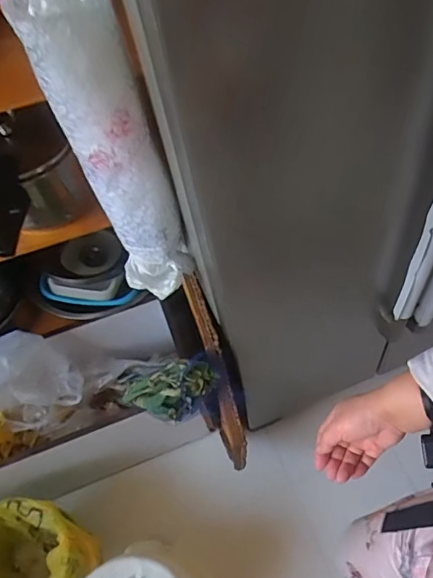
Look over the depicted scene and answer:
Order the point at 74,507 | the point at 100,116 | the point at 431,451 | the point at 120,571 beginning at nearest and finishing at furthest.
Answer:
the point at 431,451 < the point at 100,116 < the point at 120,571 < the point at 74,507

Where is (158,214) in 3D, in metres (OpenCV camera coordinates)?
(-0.082, -0.112, 0.769)

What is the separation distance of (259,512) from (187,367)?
608 millimetres

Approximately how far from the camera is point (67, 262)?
1.364 m

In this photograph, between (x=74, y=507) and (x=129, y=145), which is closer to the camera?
(x=129, y=145)

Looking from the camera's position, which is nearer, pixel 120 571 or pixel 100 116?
pixel 100 116

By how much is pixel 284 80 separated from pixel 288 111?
0.077 metres

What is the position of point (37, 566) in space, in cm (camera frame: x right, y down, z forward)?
(-42.8, 68.0, 117.7)

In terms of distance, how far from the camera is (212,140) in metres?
1.043

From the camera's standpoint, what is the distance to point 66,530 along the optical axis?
1036 mm

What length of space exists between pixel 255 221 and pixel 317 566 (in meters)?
0.875

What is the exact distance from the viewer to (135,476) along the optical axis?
128.9 centimetres

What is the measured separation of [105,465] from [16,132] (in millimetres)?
829

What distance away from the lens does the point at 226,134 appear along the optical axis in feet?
3.342

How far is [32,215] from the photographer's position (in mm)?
1122

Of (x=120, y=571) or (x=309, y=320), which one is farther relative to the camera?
(x=309, y=320)

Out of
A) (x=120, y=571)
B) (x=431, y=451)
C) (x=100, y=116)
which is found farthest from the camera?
(x=120, y=571)

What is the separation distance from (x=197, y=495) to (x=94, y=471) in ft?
0.919

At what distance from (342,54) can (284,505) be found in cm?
103.2

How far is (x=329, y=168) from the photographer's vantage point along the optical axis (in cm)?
100.7

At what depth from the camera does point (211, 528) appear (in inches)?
47.94

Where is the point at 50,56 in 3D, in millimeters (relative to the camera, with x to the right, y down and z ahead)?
(-171, -245, 560)

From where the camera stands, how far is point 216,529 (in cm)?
121.4
